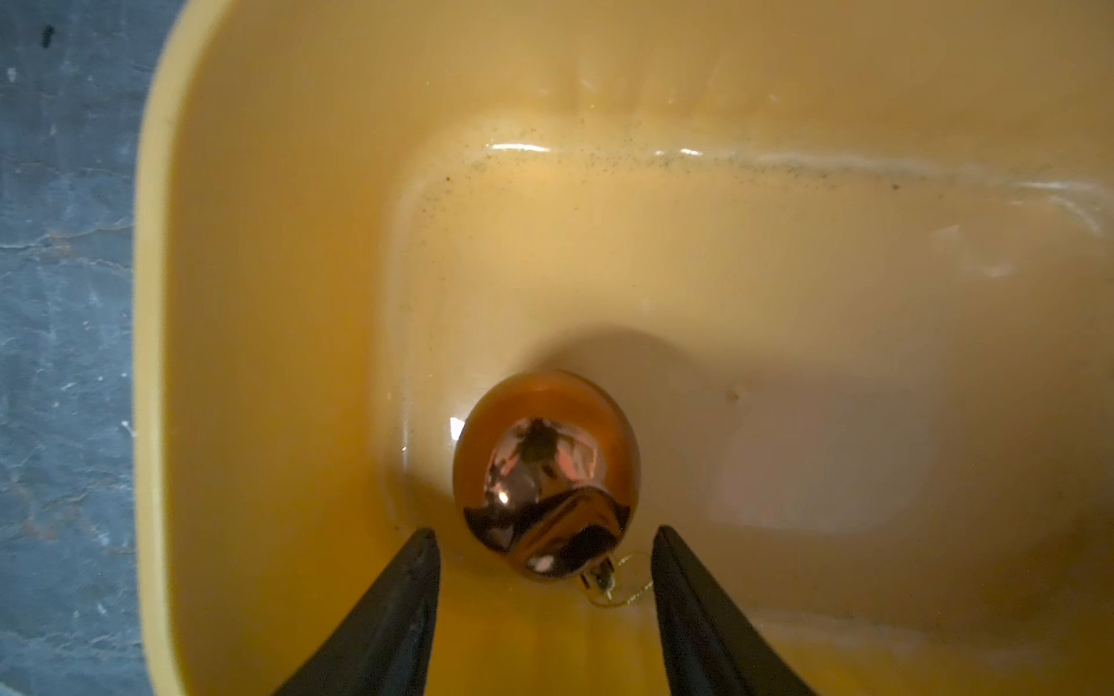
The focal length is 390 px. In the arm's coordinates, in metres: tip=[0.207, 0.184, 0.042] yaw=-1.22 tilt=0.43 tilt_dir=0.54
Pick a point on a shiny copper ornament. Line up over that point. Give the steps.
Shiny copper ornament: at (546, 476)
Where the gripper would land: (551, 560)
Error right in the image ≈ 0.000 m
Error up in the image ≈ 0.023 m
Image right, in the arm's axes = (cos(yaw), sin(yaw)) = (cos(-1.22), sin(-1.22)) = (0.344, -0.939)
Image up, in the arm's axes = (-sin(yaw), cos(yaw)) = (0.939, 0.344)
Move = error right * image right + error up * image up = 0.000 * (0.344, -0.939) + 0.023 * (0.939, 0.344) = (0.022, 0.008) m
Goal = tip + move = (0.207, 0.184) + (0.022, 0.008) = (0.229, 0.192) m
Distance to move = sqrt(0.022^2 + 0.008^2) = 0.023 m
Lined up already (within 0.02 m)? 0.023 >= 0.02, so no
